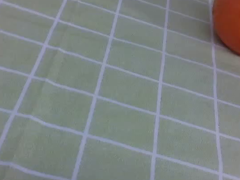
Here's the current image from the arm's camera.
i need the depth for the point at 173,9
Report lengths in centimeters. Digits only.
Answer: 40.9
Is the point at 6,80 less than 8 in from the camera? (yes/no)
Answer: No
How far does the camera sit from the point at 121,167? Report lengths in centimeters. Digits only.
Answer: 24.2
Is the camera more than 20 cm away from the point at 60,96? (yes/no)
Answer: Yes
